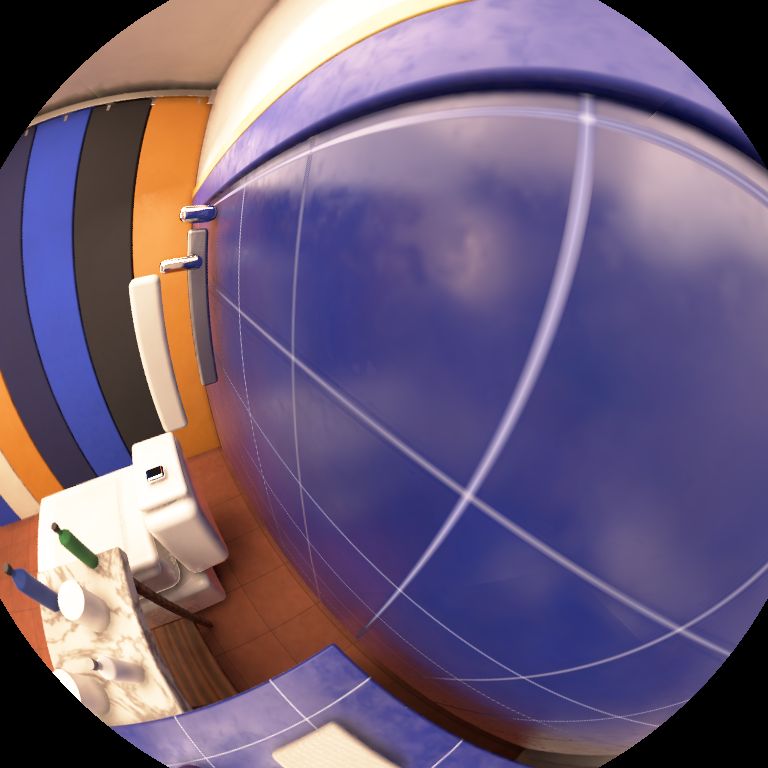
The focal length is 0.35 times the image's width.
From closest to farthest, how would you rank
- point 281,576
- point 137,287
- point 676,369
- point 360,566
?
point 676,369 → point 360,566 → point 137,287 → point 281,576

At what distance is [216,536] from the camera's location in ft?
2.655

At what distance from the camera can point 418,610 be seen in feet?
1.048

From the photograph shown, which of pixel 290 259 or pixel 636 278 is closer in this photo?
pixel 636 278

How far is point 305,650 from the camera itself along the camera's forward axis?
0.786 metres

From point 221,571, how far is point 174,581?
0.432 meters

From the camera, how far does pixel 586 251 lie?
0.096 m

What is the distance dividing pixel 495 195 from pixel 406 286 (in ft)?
0.304

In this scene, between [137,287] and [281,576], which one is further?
[281,576]

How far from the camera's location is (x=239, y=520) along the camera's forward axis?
1.365 metres

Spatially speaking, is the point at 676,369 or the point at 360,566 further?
the point at 360,566

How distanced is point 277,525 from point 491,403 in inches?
43.84

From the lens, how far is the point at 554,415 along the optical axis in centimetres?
13.4

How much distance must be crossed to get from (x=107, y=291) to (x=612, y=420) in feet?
6.101

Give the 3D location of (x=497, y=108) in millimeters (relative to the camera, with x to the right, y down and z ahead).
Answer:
(71, -173, 90)

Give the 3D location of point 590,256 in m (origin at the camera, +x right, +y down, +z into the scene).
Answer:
(0.106, -0.065, 0.095)

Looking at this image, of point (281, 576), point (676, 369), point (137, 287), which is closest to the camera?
point (676, 369)

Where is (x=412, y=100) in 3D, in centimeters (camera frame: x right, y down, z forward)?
(2.2, -22.3, 12.1)

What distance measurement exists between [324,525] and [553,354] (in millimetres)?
509

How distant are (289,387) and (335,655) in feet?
1.906

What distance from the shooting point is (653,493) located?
89mm

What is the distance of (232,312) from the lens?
22.07 inches

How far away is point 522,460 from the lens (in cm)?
15.5
